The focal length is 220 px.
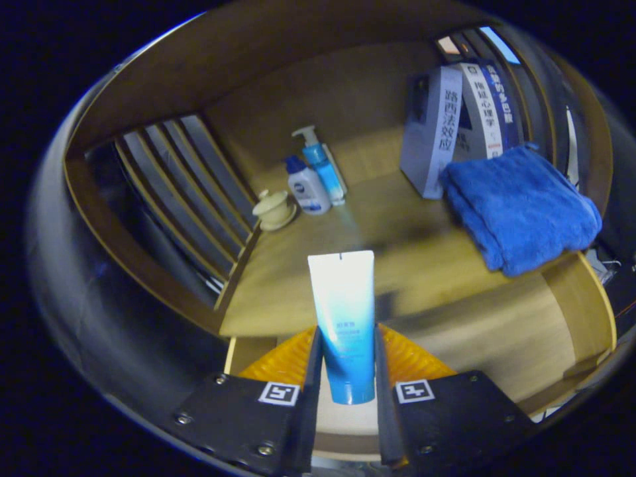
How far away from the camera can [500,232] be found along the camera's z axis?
0.148 meters

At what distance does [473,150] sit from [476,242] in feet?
0.673

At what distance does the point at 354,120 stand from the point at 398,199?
0.209m

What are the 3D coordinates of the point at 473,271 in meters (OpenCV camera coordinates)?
(0.164, 0.040, 0.185)

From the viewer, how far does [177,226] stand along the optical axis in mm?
271

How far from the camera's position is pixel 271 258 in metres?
0.372

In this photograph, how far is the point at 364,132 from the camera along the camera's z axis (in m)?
0.389

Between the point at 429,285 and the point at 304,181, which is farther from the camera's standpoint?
the point at 304,181

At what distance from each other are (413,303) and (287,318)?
15.1cm

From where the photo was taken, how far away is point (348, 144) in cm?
41.0

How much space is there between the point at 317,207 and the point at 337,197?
4.9cm

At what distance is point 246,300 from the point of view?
310mm

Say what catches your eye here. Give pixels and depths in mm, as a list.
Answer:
- tube [342, 318]: 117 mm

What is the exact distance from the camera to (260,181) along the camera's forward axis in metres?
0.484

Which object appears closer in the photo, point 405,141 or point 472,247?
point 472,247

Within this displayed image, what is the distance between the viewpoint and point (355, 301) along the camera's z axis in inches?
4.64

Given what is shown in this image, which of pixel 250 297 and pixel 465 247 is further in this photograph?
pixel 250 297

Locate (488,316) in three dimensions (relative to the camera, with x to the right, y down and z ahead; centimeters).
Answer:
(25.1, 13.4, 23.0)
